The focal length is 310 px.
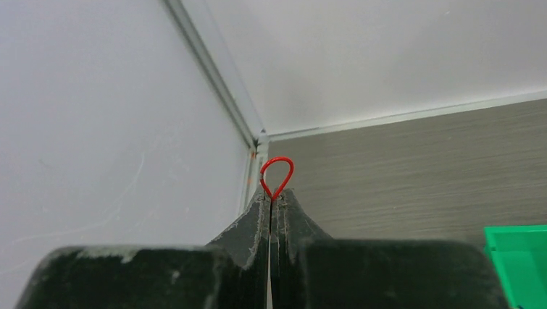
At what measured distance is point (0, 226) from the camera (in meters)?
0.281

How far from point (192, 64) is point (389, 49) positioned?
15.98 inches

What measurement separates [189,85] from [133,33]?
15.4cm

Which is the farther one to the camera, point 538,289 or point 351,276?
point 538,289

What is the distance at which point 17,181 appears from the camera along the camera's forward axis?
11.76 inches

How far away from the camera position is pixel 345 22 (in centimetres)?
60.0

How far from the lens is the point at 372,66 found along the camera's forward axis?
670 millimetres

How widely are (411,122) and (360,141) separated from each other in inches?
4.98

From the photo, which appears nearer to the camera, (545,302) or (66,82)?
(66,82)

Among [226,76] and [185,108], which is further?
[226,76]

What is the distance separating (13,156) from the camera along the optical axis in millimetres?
298

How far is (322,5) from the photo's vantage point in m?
0.579

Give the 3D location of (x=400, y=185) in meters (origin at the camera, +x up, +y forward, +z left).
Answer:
(-0.064, 0.639, -0.263)

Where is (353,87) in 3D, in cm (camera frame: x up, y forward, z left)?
(15.4, 71.9, -18.5)

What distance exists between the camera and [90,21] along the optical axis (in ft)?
1.325

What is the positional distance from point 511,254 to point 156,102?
63.3cm

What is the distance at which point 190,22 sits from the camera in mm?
610
